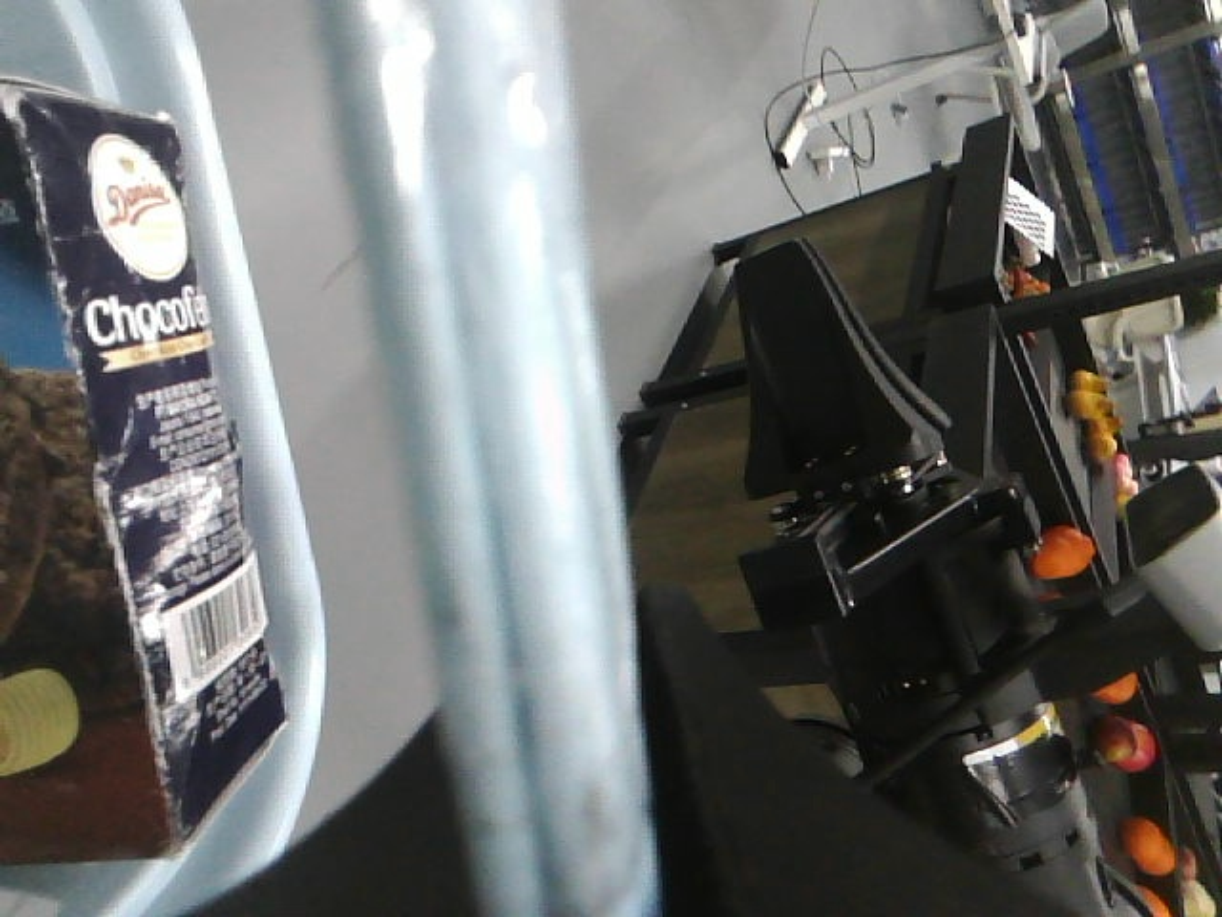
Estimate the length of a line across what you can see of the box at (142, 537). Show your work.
True size: about 11.8 cm
Edges: (142, 117), (142, 856)
Apparent size = 856 - 117 = 739 px
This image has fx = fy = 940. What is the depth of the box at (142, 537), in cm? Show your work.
Distance = focal length * true size / apparent size = 940 * 11.8 / 739 = 15.0 cm
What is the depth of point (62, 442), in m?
0.14
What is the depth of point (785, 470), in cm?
27.4
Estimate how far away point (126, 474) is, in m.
0.14
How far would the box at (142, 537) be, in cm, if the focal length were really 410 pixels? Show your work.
Distance = focal length * true size / apparent size = 410 * 11.8 / 739 = 6.5 cm
